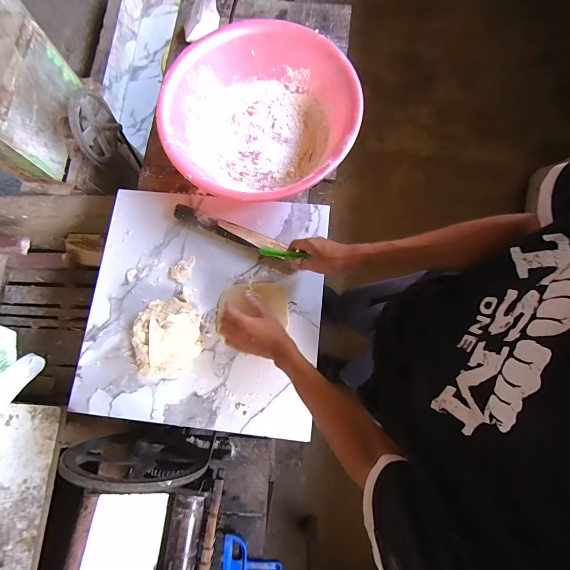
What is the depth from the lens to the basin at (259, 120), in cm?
67.9
